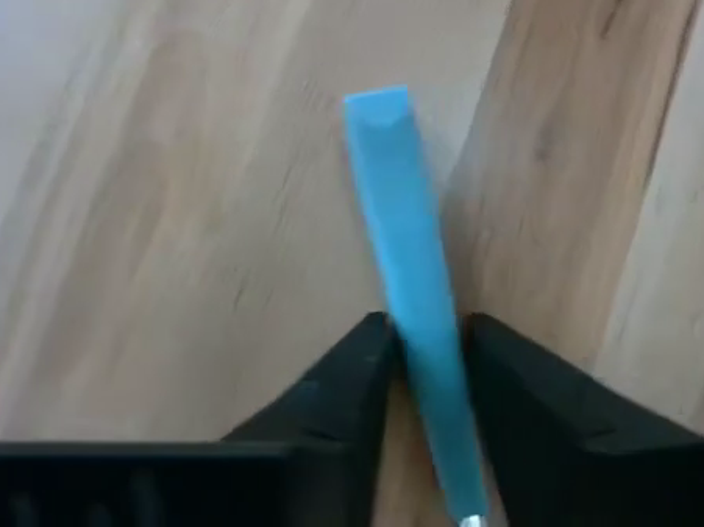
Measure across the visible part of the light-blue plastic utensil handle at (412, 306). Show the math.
Real span: about 1.2 cm
Edge pixels: (390, 312), (452, 296)
Span in pixels = sqrt((452 - 390)^2 + (312 - 296)^2) = 64 px
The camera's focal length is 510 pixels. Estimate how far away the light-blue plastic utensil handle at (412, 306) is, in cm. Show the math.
Distance = focal length * real span / span in pixels = 510 * 1.2 / 64 = 9.6 cm
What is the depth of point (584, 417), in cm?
6.3
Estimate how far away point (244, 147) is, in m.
0.101
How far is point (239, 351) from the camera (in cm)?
9.9
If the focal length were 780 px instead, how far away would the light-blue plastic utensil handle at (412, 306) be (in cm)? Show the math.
Distance = focal length * real span / span in pixels = 780 * 1.2 / 64 = 14.6 cm
